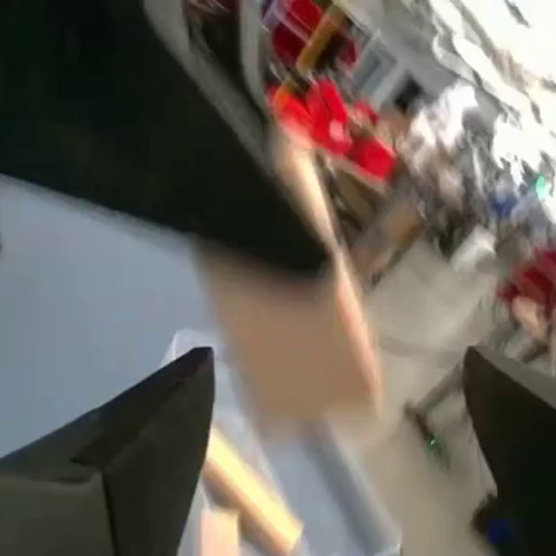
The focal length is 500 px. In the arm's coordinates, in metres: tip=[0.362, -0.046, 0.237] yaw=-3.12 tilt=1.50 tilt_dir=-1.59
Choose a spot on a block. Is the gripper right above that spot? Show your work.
Block: at (303, 348)
Where the gripper would land: (338, 364)
Error right in the image: about -0.009 m
Error up in the image: about -0.001 m
Image right, in the arm's axes = (cos(yaw), sin(yaw)) = (cos(-3.12), sin(-3.12)) = (-1.000, -0.022)
Image up, in the arm's axes = (-sin(yaw), cos(yaw)) = (0.022, -1.000)
Move = error right * image right + error up * image up = -0.009 * (-1.000, -0.022) + (-0.001) * (0.022, -1.000) = (0.009, 0.001) m
New position = tip + move = (0.362, -0.046) + (0.009, 0.001) = (0.371, -0.045) m
Distance to move = sqrt(0.009^2 + 0.001^2) = 0.009 m
Lined up (within 0.02 m)? 0.009 < 0.02, so yes
